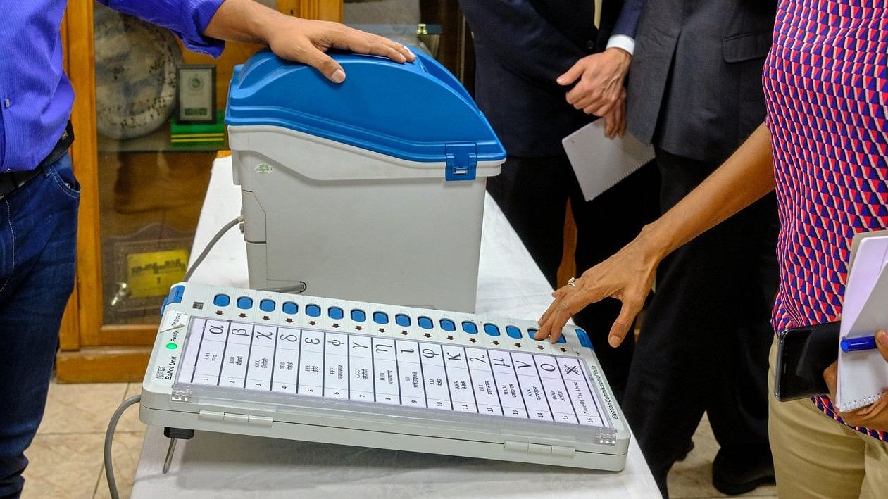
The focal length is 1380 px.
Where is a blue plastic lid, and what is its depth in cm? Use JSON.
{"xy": [364, 105], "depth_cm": 169.2}
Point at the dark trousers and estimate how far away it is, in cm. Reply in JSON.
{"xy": [705, 331], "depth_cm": 228.6}
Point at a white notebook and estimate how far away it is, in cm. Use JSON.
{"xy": [603, 157], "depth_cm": 239.4}
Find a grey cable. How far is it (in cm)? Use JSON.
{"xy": [210, 247], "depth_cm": 193.6}
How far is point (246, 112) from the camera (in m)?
1.674
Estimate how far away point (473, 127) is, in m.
1.735
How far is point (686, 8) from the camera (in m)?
2.137
